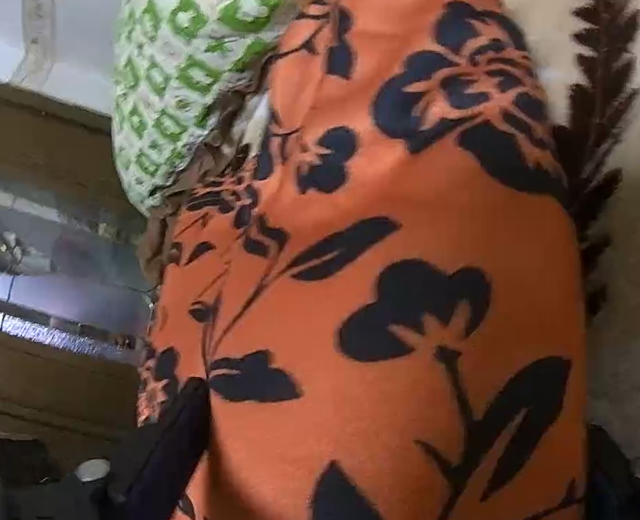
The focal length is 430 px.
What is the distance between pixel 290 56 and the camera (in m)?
0.141

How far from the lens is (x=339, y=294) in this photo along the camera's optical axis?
0.091 m

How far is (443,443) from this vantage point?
6.7cm

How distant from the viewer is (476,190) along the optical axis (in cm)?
8.5

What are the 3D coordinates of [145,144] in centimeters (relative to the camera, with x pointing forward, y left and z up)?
(47.5, 21.3, 13.8)

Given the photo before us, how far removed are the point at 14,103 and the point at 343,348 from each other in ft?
3.957

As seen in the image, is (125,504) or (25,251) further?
(25,251)

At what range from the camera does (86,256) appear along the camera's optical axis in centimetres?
94.2

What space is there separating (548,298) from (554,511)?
4.1 cm

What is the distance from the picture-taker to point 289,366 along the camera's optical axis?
0.293ft

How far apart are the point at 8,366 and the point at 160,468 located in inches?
39.76

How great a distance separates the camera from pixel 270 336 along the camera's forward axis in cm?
9.9

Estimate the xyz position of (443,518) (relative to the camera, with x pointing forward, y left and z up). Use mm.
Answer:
(60, -20, -43)

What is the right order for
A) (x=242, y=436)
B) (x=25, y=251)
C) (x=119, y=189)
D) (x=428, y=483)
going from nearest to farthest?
1. (x=428, y=483)
2. (x=242, y=436)
3. (x=25, y=251)
4. (x=119, y=189)

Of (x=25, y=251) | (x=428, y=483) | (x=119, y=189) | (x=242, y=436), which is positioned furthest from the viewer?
(x=119, y=189)

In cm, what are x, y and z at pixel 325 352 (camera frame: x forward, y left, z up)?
(8.5, -0.1, -1.8)

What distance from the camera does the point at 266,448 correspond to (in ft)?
0.271

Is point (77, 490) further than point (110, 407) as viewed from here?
No

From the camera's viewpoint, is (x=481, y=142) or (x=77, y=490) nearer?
(x=77, y=490)

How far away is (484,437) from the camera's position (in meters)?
0.067

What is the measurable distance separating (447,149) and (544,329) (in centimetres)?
4.5

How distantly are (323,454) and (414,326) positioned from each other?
2.9 centimetres

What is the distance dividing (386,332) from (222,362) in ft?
0.160
